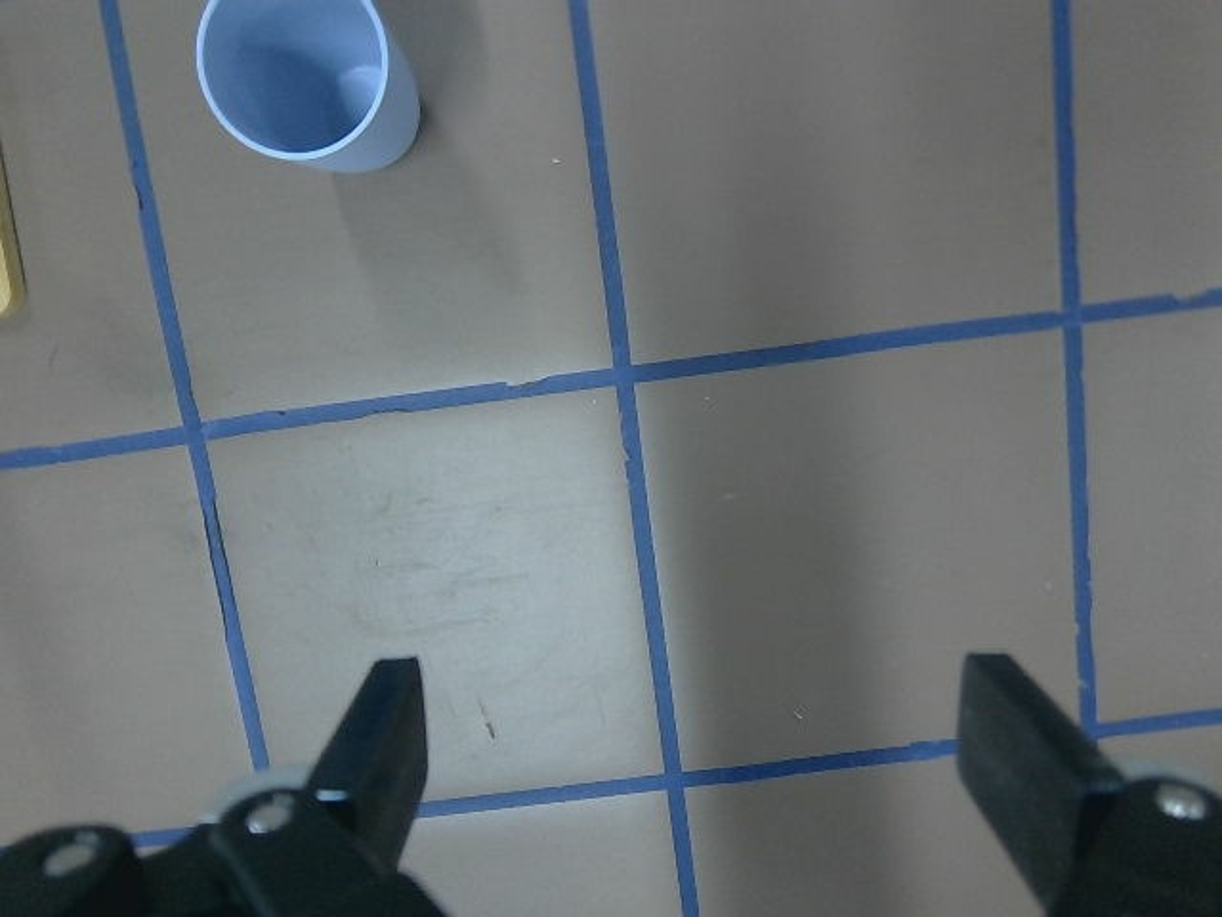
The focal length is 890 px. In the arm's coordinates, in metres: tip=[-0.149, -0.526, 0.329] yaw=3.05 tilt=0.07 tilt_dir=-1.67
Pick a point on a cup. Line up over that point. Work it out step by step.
Cup: pixel (308, 81)
Where the gripper would land: (662, 441)
Offset right in the image ≈ -0.175 m
Offset up in the image ≈ 0.188 m
Image right, in the arm's axes = (cos(yaw), sin(yaw)) = (cos(3.05), sin(3.05)) = (-0.996, 0.091)
Image up, in the arm's axes = (-sin(yaw), cos(yaw)) = (-0.091, -0.996)
Move = offset right × image right + offset up × image up = -0.175 × (-0.996, 0.091) + 0.188 × (-0.091, -0.996) = (0.157, -0.203) m
Goal = tip + move = (-0.149, -0.526) + (0.157, -0.203) = (0.008, -0.729) m
Length of the move = √(0.157² + (-0.203)²) = 0.257 m
Lined up before the move (within 0.02 m)? 0.257 ≥ 0.02, so no
